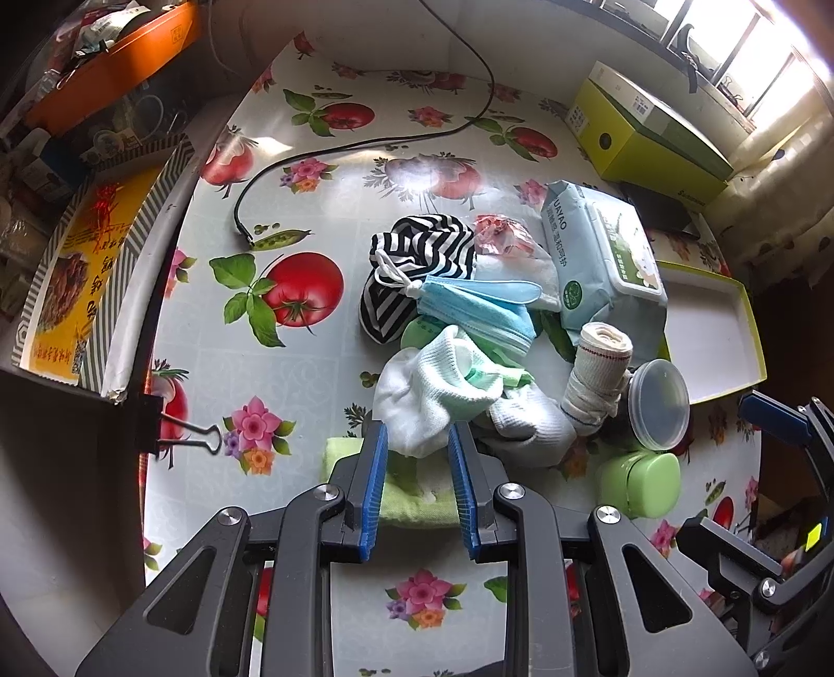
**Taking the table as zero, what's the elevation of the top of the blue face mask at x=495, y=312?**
60 mm

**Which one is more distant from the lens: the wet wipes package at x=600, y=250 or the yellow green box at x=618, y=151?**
the yellow green box

